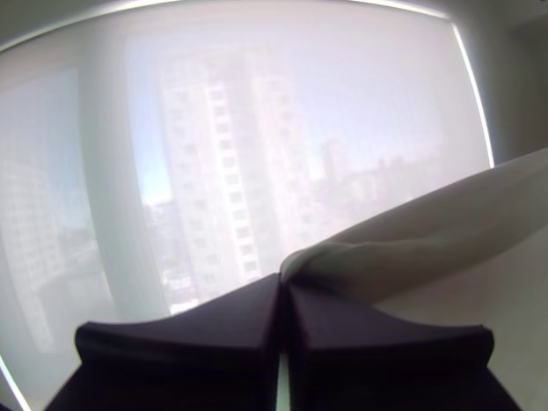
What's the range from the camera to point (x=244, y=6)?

Maybe 74.5 cm.

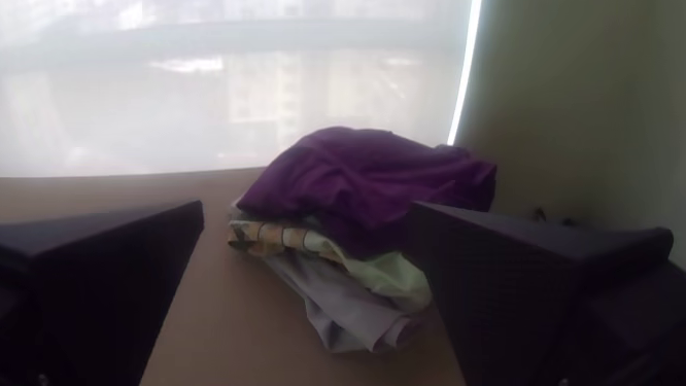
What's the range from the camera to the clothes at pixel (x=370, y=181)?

Maybe 36.2 cm.

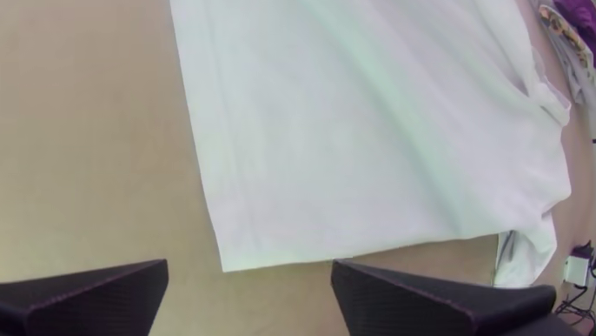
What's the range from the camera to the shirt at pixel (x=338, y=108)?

Maybe 22.8 cm.

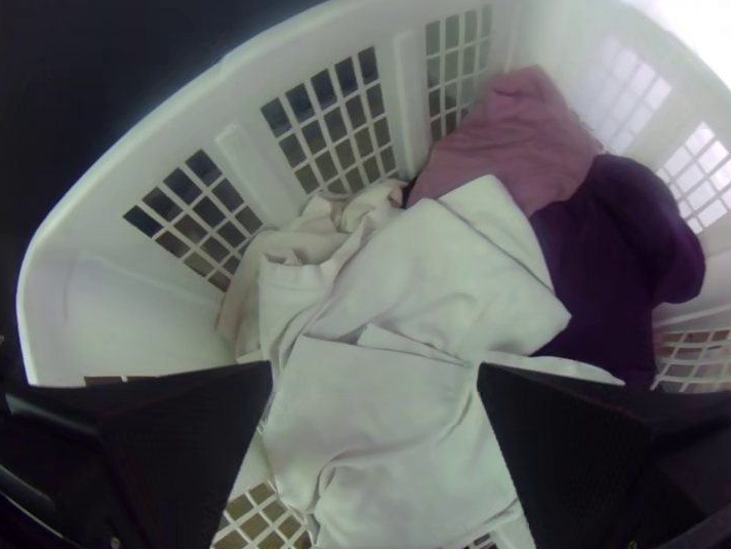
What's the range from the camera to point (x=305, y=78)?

Maybe 22.2 cm.

